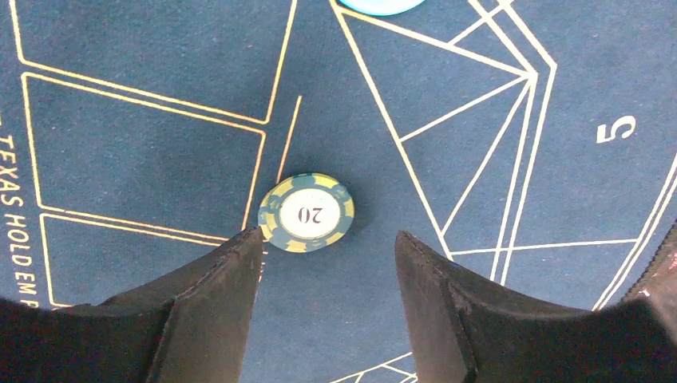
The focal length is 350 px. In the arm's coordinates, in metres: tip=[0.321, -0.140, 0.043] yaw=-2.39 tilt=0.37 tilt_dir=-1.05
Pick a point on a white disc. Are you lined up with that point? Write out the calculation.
White disc: pixel (311, 209)
Where the gripper would land: (324, 217)
Offset right in the picture ≈ -0.006 m
Offset up in the picture ≈ 0.005 m
Picture right, in the arm's axes = (cos(yaw), sin(yaw)) = (cos(-2.39), sin(-2.39)) = (-0.731, -0.683)
Picture up, in the arm's axes = (-sin(yaw), cos(yaw)) = (0.683, -0.731)
Move = offset right × picture right + offset up × picture up = -0.006 × (-0.731, -0.683) + 0.005 × (0.683, -0.731) = (0.008, 0.000) m
New position = tip + move = (0.321, -0.140) + (0.008, 0.000) = (0.329, -0.140) m
Length of the move = √(0.008² + 0.000²) = 0.008 m
Lined up (within 0.02 m)? 0.008 < 0.02, so yes
